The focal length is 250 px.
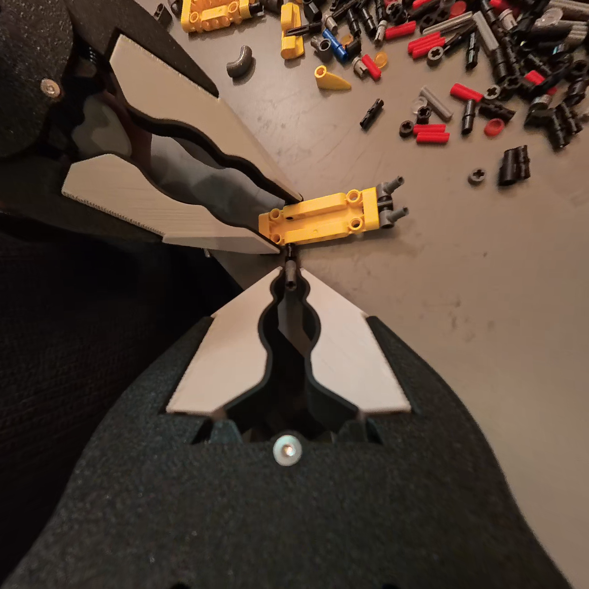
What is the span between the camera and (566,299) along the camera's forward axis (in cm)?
11.8

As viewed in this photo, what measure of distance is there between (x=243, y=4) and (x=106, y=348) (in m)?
0.247

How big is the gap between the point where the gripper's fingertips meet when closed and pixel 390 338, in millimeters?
80

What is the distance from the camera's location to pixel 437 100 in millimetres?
134

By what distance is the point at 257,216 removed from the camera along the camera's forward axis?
168mm

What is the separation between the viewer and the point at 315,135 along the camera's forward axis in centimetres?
15.9

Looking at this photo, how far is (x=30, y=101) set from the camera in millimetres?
91

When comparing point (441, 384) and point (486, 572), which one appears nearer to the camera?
point (486, 572)

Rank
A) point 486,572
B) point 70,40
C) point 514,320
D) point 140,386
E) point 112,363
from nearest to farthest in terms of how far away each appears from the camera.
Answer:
point 486,572 < point 140,386 < point 70,40 < point 514,320 < point 112,363

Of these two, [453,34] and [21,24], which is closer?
[21,24]

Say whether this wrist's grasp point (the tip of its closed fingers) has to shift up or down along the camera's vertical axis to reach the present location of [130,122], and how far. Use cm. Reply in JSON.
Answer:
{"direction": "up", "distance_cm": 8.2}

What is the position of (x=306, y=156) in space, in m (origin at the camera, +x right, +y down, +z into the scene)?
(0.008, -0.089, 0.160)

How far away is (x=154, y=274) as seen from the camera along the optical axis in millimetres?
192

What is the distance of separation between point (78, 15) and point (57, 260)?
0.130 metres

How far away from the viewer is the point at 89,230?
4.26 inches

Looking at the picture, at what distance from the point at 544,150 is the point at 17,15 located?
226 mm

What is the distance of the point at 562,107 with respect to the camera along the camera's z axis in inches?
4.63

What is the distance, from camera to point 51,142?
98 millimetres

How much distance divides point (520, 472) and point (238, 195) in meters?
0.222

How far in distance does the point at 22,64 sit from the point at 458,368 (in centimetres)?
22.4

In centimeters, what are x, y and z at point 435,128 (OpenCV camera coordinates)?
(7.6, -9.0, 13.4)

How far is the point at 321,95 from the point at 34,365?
229 mm

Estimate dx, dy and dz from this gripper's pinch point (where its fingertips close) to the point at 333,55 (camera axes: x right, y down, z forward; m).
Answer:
(0.025, -0.137, 0.004)

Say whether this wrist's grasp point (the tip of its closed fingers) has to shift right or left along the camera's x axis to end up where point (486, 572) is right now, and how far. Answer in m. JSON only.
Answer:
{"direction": "right", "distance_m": 0.029}

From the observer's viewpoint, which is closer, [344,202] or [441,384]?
[441,384]

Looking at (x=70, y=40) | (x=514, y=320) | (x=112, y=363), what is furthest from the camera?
(x=112, y=363)

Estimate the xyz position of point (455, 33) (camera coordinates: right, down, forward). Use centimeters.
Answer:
(8.9, -14.4, 13.7)
